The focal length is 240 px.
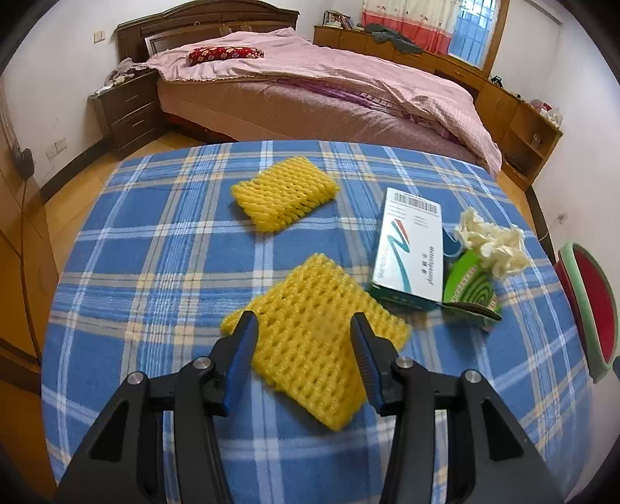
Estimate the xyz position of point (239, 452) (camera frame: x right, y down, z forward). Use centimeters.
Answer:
(-3.5, 10.2, 8.9)

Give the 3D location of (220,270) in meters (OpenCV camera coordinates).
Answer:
(-0.058, 0.010, 0.152)

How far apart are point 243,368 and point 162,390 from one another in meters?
0.036

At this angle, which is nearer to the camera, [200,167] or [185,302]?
[185,302]

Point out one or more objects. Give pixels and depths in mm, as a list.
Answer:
- green packet (470, 289): 151 mm
- blue plaid tablecloth (162, 248): 157 mm
- white-and-teal box (410, 252): 147 mm
- crumpled tissue (492, 244): 144 mm
- dark nightstand (128, 113): 966 mm

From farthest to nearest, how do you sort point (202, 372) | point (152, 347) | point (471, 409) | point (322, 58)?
point (322, 58)
point (152, 347)
point (202, 372)
point (471, 409)

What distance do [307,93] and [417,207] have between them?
80.1 cm

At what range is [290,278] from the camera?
0.139 meters

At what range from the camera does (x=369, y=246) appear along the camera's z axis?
0.578 feet

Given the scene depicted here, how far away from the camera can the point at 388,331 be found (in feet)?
0.421

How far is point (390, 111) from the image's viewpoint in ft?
2.140

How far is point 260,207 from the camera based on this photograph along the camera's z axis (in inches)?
6.62

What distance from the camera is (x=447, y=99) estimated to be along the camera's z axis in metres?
0.597

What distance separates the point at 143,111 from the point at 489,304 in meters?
1.792

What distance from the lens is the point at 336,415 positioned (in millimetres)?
98

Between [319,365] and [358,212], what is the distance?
13.1 centimetres

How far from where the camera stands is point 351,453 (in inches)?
3.68

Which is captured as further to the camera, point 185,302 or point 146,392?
point 185,302
